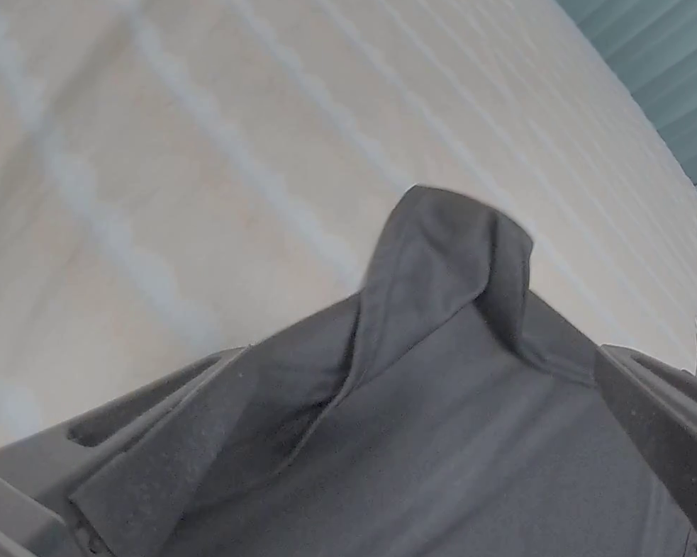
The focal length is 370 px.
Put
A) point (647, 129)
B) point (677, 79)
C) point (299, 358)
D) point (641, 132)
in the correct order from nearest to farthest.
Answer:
1. point (299, 358)
2. point (641, 132)
3. point (647, 129)
4. point (677, 79)

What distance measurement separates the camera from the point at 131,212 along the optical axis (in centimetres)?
15.8

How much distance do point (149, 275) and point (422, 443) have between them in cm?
15.4

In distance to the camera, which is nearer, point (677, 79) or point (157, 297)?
point (157, 297)

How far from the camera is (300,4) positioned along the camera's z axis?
9.30 inches

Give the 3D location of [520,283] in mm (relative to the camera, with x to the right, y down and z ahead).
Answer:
(99, 6, 202)

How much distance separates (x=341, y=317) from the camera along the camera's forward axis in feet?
0.627

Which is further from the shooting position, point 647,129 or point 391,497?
point 647,129

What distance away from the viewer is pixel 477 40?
366 mm

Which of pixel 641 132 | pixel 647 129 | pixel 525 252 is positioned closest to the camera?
pixel 525 252

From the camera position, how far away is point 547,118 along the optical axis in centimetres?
39.4

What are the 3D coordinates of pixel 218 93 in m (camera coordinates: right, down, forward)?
(-0.078, -0.099, 0.189)

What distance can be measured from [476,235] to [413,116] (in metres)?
0.120

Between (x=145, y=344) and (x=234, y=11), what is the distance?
211mm

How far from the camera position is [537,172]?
0.333 metres

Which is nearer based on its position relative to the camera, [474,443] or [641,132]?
[474,443]

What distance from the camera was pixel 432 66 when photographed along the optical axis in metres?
0.298

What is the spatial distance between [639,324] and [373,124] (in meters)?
0.381

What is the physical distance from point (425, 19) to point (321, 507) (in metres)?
0.418

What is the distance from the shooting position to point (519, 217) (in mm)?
294

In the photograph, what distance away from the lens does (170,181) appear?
0.556 ft

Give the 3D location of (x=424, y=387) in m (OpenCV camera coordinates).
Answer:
(0.040, 0.061, 0.203)

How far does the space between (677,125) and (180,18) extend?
5.584 feet
